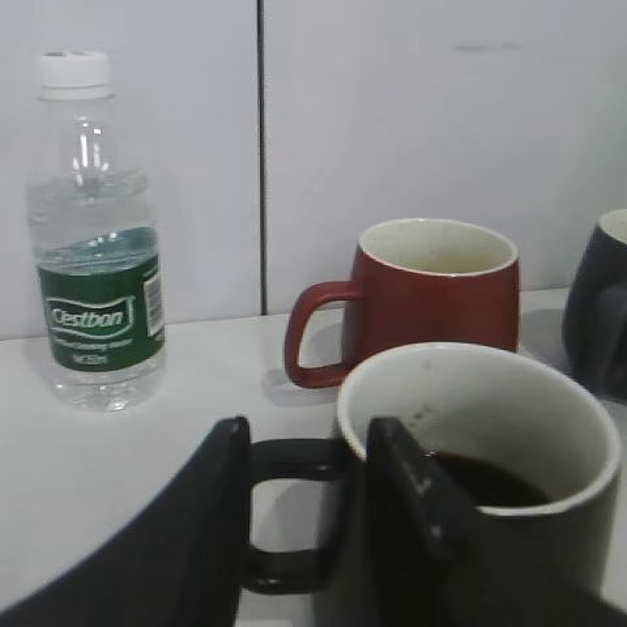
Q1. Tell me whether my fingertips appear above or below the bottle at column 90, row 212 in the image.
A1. The fingertips appear below the bottle at column 90, row 212 in the image.

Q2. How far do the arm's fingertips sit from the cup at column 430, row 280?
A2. About 18.4 cm straight-line.

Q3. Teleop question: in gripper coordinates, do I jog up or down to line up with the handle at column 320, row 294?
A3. In the gripper frame, pointing straight at the handle at column 320, row 294 requires the gripper to move down.

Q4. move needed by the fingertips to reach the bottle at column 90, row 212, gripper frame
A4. 9.9 cm left, 0.2 cm up and 19.5 cm forward to reach the bottle at column 90, row 212.

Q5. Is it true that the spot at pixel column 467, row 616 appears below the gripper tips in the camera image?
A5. Yes.

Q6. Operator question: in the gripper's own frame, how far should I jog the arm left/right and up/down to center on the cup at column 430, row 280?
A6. The sideways and vertical offset from the gripper's axis to the cup at column 430, row 280 is 5.8 cm right and 2.3 cm down.

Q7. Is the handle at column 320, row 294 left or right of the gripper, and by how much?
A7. From here, 0.9 cm right.

